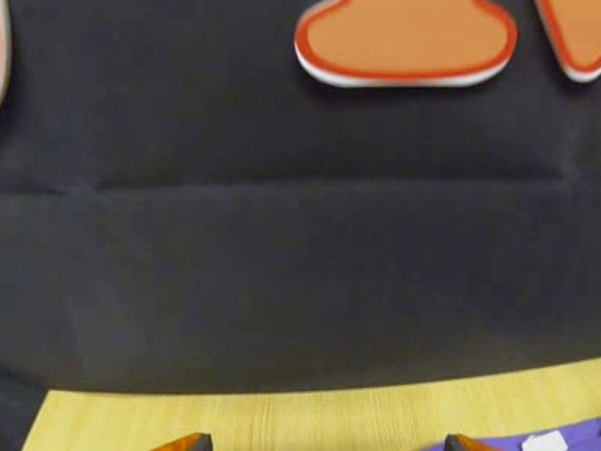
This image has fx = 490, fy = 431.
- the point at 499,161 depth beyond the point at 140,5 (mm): 62
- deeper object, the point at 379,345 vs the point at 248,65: point at 379,345
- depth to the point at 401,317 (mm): 379
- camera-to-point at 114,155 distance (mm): 280
